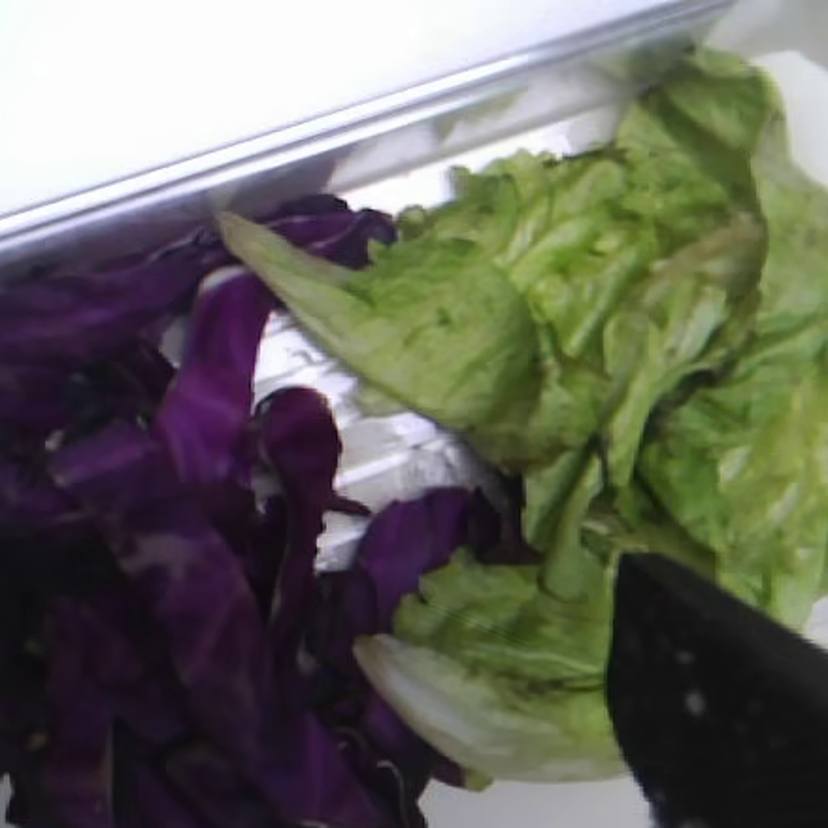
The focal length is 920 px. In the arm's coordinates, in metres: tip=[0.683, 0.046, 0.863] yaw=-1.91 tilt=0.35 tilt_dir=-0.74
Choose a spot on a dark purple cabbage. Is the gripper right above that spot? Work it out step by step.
Dark purple cabbage: pixel (155, 621)
Spot straight below the gripper: (255, 552)
Gap right in the image ≈ -0.018 m
Gap up in the image ≈ -0.009 m
Image right, in the arm's axes = (cos(yaw), sin(yaw)) = (cos(-1.91), sin(-1.91)) = (-0.333, -0.943)
Image up, in the arm's axes = (-sin(yaw), cos(yaw)) = (0.943, -0.333)
Move = gap right × image right + gap up × image up = -0.018 × (-0.333, -0.943) + (-0.009) × (0.943, -0.333) = (-0.002, 0.020) m
Target = tip + move = (0.683, 0.046) + (-0.002, 0.020) = (0.681, 0.066) m
Length of the move = √((-0.002)² + 0.020²) = 0.02010 m
Lined up (within 0.02 m)? 0.02010 ≥ 0.02, so no
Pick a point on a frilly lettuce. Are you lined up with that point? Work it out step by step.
Frilly lettuce: pixel (629, 395)
Spot straight below the gripper: (255, 552)
Gap right in the image ≈ 0.066 m
Gap up in the image ≈ 0.027 m
Image right, in the arm's axes = (cos(yaw), sin(yaw)) = (cos(-1.91), sin(-1.91)) = (-0.333, -0.943)
Image up, in the arm's axes = (-sin(yaw), cos(yaw)) = (0.943, -0.333)
Move = gap right × image right + gap up × image up = 0.066 × (-0.333, -0.943) + 0.027 × (0.943, -0.333) = (0.003, -0.071) m
Target = tip + move = (0.683, 0.046) + (0.003, -0.071) = (0.686, -0.025) m
Length of the move = √(0.003² + (-0.071)²) = 0.071 m
Lined up (within 0.02 m)? 0.071 ≥ 0.02, so no
